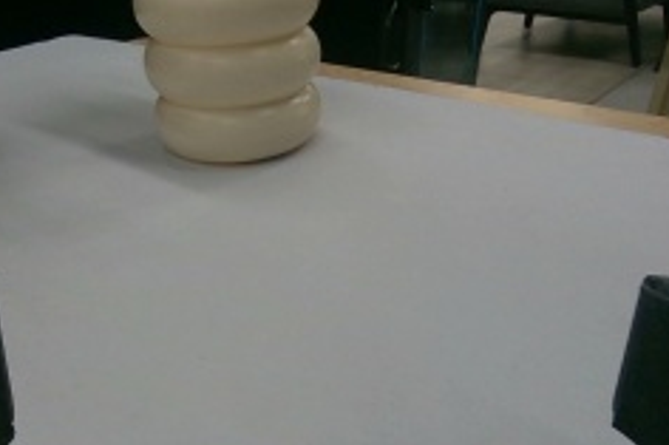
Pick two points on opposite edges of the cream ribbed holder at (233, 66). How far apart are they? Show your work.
Actual size ≈ 9.5 cm
Edges: (145, 68), (316, 68)
Size in pixels = 316 − 145 = 171 px
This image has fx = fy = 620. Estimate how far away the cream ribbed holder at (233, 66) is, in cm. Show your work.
Depth = focal length × actual size / size in pixels = 620 × 9.5 / 171 = 34.4 cm
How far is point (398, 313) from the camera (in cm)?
23.3
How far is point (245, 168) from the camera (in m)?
0.35
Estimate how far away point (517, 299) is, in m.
0.24
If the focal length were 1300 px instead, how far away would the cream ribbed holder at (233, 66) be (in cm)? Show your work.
Depth = focal length × actual size / size in pixels = 1300 × 9.5 / 171 = 72.2 cm
